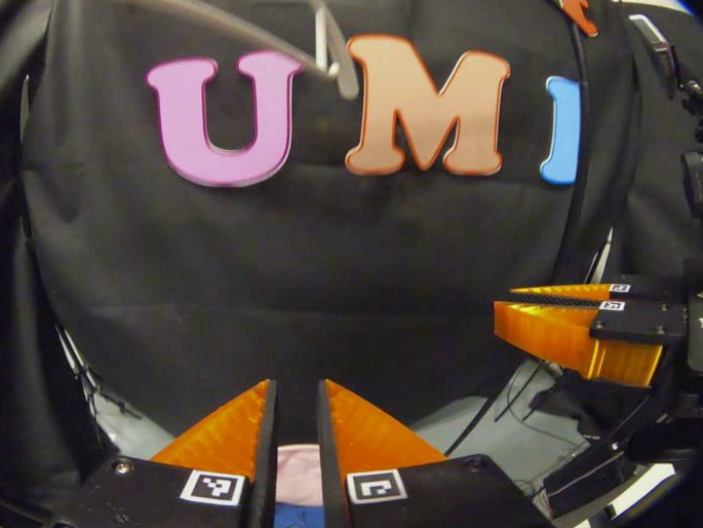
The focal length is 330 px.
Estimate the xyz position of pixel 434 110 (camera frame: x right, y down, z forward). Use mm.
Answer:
(172, -329, 557)

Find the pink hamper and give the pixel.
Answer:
(299, 469)

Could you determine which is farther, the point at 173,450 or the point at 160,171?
the point at 160,171

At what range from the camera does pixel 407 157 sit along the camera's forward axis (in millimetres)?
588

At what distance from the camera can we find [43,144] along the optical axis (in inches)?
15.93

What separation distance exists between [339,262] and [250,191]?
0.744 ft

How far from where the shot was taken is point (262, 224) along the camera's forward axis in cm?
58.2

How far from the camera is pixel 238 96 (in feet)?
1.58

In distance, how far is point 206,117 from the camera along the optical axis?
486mm

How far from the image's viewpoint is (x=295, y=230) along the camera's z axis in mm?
597

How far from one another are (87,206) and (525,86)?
998mm

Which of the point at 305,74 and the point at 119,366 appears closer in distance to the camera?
the point at 305,74

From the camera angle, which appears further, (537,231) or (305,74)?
(537,231)

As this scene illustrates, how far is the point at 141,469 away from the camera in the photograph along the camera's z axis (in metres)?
0.06

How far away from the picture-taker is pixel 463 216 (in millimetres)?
654

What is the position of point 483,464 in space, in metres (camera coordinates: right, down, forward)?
(0.042, 0.067, 0.074)

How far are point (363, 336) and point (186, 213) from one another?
471 millimetres

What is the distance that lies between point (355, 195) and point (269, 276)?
9.48 inches
